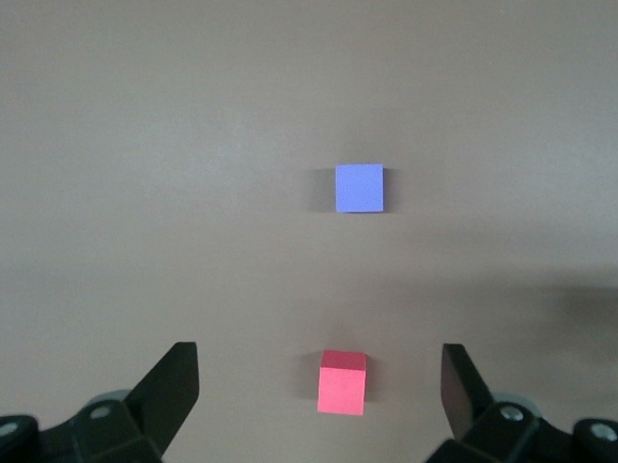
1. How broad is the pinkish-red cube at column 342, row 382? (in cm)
~6 centimeters
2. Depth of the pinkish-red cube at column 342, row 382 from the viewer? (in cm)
~54 centimeters
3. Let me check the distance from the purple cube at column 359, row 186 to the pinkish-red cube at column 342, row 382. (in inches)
~10 inches
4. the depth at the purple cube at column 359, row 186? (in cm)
~53 centimeters
